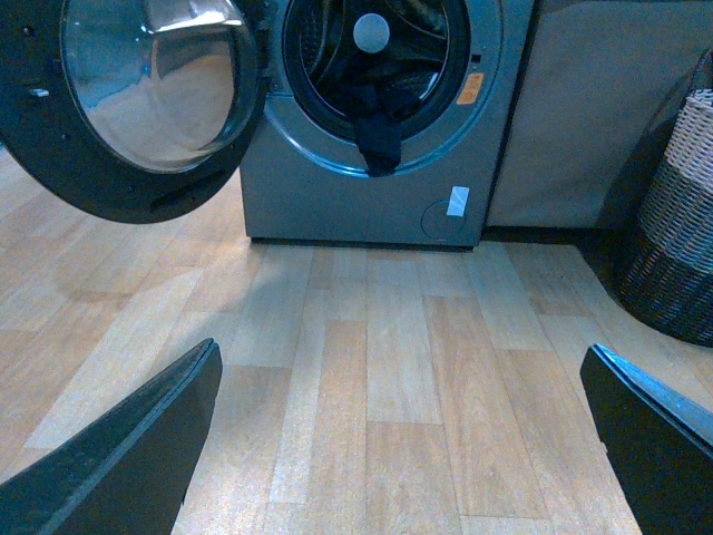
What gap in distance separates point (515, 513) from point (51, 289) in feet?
3.368

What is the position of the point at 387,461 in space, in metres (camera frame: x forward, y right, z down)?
(0.675, 0.048, 0.286)

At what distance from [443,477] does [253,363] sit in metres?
0.392

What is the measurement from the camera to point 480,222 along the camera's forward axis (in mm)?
1095

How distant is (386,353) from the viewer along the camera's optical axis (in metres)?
0.880

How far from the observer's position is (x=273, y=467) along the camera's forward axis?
658 millimetres

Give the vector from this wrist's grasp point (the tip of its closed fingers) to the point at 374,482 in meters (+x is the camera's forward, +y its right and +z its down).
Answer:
(0.547, 0.018, 0.286)

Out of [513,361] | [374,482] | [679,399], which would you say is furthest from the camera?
[513,361]

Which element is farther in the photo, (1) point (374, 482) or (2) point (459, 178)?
(2) point (459, 178)

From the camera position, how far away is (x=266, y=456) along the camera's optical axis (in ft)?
2.209

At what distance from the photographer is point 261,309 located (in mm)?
970

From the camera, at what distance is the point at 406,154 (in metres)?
1.013

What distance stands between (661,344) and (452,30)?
2.591ft

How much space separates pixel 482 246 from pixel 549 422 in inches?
22.40

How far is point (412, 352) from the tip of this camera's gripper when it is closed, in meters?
0.803

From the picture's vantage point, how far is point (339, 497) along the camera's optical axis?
626mm

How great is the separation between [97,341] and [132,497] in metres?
0.928

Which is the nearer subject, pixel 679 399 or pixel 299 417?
pixel 679 399

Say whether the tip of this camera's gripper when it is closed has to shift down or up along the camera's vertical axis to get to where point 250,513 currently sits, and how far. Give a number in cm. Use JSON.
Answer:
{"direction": "down", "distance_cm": 30.6}

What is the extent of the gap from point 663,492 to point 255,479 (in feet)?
2.130

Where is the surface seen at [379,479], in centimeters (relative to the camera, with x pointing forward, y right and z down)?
(65.2, 3.5, 30.3)

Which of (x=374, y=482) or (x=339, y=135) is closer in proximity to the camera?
(x=374, y=482)

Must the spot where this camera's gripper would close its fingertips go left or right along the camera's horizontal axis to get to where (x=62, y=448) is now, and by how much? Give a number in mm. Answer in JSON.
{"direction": "left", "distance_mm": 55}

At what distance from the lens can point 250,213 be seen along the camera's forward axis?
43.02 inches

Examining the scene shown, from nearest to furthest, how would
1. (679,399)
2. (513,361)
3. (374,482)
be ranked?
1. (679,399)
2. (374,482)
3. (513,361)

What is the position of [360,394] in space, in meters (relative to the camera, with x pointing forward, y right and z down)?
(0.791, 0.008, 0.214)

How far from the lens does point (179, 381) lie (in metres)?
0.084
